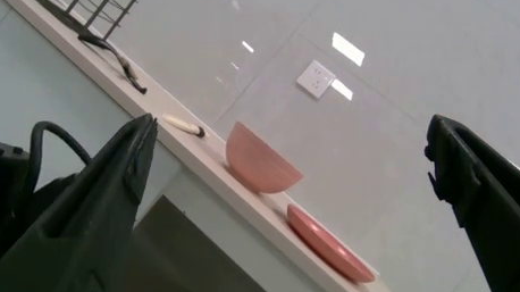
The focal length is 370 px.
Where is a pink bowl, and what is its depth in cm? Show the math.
Position in the image: (260, 168)
Edge pixels: (227, 141), (285, 189)
Span in the image = sqrt((285 - 227)^2 + (189 - 141)^2) = 75 px
Actual span ≈ 12.2 cm
Depth = focal length * actual span / span in the image = 370 * 12.2 / 75 = 60.2 cm
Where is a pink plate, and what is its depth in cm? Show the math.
Position in the image: (318, 238)
Edge pixels: (288, 211), (366, 282)
Span in the image = sqrt((366 - 288)^2 + (282 - 211)^2) = 105 px
Actual span ≈ 14.2 cm
Depth = focal length * actual span / span in the image = 370 * 14.2 / 105 = 50.0 cm
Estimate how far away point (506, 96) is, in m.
0.963
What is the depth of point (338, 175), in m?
1.006
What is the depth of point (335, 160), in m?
1.013
